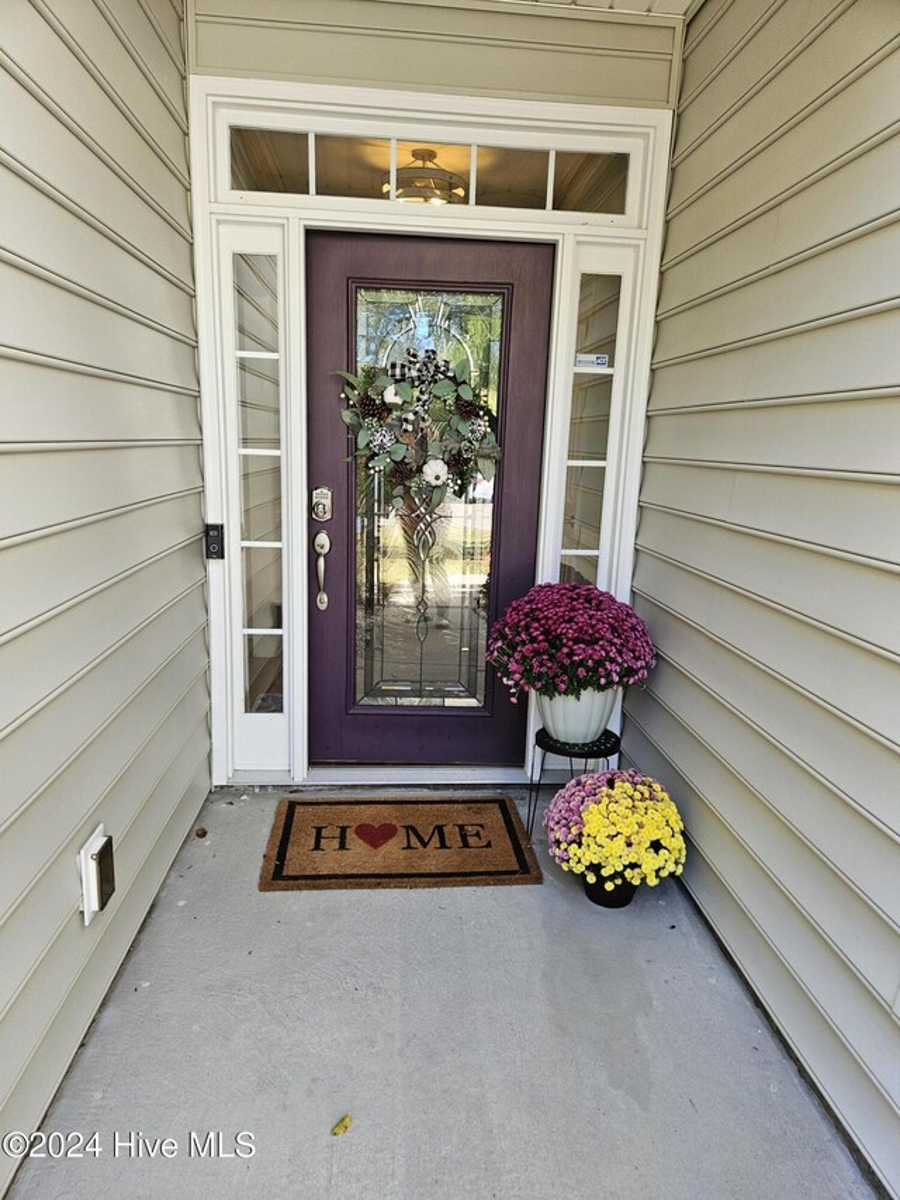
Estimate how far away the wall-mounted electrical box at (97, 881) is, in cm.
157.0
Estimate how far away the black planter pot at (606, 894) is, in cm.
204.3
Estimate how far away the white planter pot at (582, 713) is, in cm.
230.1
